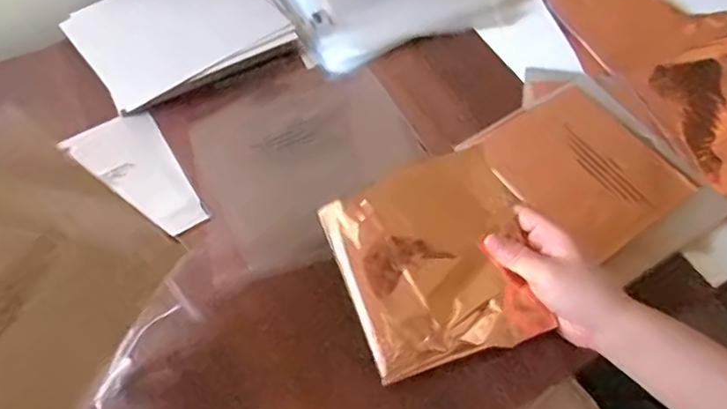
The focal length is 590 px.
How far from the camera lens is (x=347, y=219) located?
463 mm

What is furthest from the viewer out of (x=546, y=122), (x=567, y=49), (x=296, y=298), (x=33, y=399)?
(x=567, y=49)

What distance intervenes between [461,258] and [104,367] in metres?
0.280

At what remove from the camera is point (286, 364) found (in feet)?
1.684

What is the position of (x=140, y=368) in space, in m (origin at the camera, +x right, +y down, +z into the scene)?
(-0.173, 0.127, 0.464)

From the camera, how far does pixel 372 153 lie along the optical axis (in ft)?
1.900

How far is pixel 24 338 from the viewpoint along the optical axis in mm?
402

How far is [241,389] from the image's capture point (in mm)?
497

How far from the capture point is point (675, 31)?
0.677 metres

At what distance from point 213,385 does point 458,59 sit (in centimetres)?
41.3

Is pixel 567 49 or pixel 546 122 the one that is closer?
pixel 546 122

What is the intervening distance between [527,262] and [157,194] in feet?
1.161

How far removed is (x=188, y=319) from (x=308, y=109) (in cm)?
24.6

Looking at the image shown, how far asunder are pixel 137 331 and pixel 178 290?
43 millimetres

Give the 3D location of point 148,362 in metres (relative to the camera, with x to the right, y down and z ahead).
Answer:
(-0.168, 0.123, 0.468)

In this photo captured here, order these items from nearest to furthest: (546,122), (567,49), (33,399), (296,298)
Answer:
(33,399)
(296,298)
(546,122)
(567,49)

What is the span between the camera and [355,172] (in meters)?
0.571

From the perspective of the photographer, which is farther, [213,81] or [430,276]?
[213,81]

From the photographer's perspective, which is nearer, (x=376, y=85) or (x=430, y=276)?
(x=430, y=276)

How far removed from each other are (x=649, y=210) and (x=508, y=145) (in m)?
0.142

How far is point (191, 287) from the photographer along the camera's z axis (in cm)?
50.8

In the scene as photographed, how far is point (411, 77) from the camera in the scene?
643mm

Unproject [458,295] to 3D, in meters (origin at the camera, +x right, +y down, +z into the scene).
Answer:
(0.071, 0.068, 0.442)
